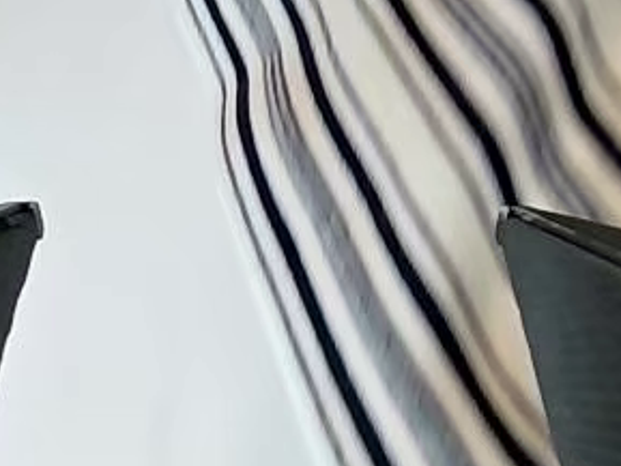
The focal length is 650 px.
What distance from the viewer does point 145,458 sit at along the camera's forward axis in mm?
152

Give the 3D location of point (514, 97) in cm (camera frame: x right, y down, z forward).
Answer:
(4.1, -2.7, 13.1)

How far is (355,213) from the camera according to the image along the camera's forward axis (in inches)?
5.52

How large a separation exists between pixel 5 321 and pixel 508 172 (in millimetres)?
92

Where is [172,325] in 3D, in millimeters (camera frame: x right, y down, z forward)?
(-34, 22, 158)

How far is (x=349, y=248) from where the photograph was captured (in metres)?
0.14

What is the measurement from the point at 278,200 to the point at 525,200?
5.6 centimetres

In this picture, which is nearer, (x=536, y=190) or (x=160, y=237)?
(x=536, y=190)

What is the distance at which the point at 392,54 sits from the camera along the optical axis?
149 mm

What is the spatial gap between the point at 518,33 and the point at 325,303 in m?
0.07

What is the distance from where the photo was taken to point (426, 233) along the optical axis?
5.13 inches

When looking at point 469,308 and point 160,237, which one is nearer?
point 469,308

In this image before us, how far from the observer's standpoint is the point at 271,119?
0.528 feet

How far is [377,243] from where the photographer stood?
0.443 feet

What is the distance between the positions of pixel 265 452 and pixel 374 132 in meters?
0.07

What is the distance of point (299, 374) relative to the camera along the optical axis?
0.443ft

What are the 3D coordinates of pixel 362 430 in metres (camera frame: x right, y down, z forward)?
(0.010, 0.037, 0.124)

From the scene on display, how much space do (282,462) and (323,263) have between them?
41 millimetres

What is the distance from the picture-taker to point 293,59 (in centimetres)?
16.5

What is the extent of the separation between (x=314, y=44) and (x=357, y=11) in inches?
0.52
